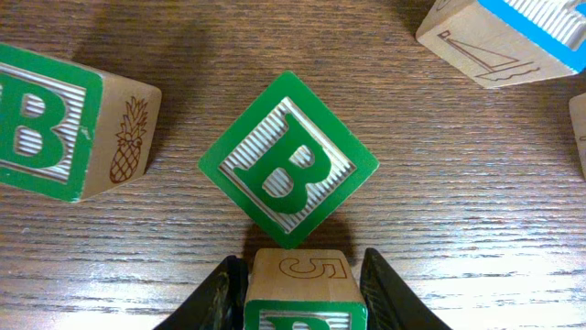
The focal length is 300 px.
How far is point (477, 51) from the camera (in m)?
0.078
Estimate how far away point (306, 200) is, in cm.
6.8
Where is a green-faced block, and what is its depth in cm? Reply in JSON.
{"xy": [298, 298], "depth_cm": 7.4}
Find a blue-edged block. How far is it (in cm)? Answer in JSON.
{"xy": [504, 37], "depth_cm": 6.7}
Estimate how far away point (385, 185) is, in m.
0.100
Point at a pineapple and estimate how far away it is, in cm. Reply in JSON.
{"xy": [128, 145], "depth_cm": 8.1}
